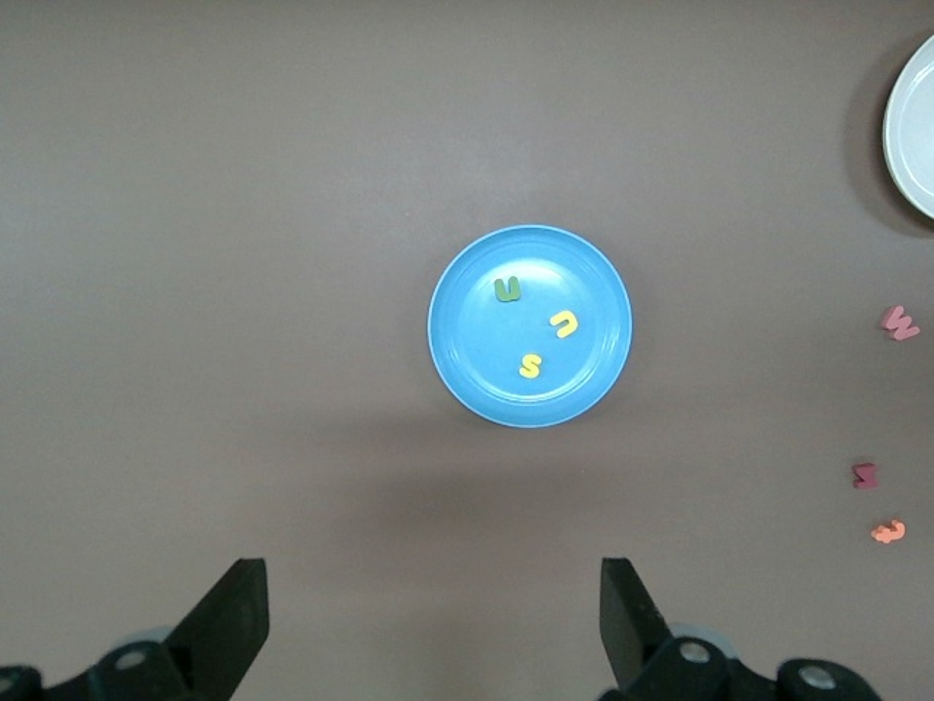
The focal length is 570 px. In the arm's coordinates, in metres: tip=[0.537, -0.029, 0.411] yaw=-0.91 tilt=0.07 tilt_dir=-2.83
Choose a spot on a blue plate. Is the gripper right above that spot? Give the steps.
Blue plate: at (467, 365)
Going straight down, the gripper lands at: (471, 355)
Error right in the image ≈ -0.004 m
Error up in the image ≈ -0.010 m
Image right, in the arm's axes = (cos(yaw), sin(yaw)) = (cos(-0.91), sin(-0.91)) = (0.614, -0.790)
Image up, in the arm's axes = (-sin(yaw), cos(yaw)) = (0.790, 0.614)
Move = error right · image right + error up · image up = -0.004 · (0.614, -0.790) + (-0.010) · (0.790, 0.614) = (-0.010, -0.003) m
New position = tip + move = (0.537, -0.029) + (-0.010, -0.003) = (0.527, -0.032) m
Distance to move = √((-0.010)² + (-0.003)²) = 0.010 m
Lined up (within 0.02 m)? 0.010 < 0.02, so yes
